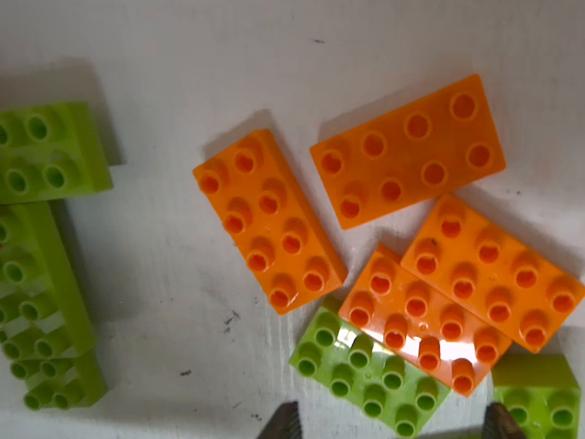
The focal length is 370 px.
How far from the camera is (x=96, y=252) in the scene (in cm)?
19.6

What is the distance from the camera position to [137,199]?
182 mm

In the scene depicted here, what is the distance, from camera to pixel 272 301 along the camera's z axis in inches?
6.17

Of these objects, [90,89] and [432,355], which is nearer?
[432,355]

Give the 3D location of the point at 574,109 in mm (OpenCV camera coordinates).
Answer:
(101, -38, 113)

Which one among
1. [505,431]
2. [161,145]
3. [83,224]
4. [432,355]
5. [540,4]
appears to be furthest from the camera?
[83,224]

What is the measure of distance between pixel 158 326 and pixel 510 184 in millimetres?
171

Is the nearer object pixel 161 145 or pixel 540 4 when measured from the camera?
pixel 540 4

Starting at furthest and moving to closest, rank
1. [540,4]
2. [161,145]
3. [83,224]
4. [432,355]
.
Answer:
1. [83,224]
2. [161,145]
3. [432,355]
4. [540,4]

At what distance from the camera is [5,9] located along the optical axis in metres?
0.178

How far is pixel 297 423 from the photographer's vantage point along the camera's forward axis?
0.100m

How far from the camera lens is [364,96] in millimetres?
139

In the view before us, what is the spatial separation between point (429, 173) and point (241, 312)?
0.346 ft

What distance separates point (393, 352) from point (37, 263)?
0.150m

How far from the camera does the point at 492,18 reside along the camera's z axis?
0.383ft

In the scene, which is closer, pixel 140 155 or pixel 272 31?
pixel 272 31

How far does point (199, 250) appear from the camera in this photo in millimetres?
179

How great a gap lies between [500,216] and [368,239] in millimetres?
54

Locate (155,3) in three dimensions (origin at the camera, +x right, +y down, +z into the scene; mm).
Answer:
(-48, -76, 156)

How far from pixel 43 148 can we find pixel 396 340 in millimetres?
149

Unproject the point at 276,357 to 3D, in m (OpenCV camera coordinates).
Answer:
(-0.006, 0.061, 0.181)

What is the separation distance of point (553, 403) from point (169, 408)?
0.182 m

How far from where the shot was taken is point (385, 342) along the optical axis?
142mm
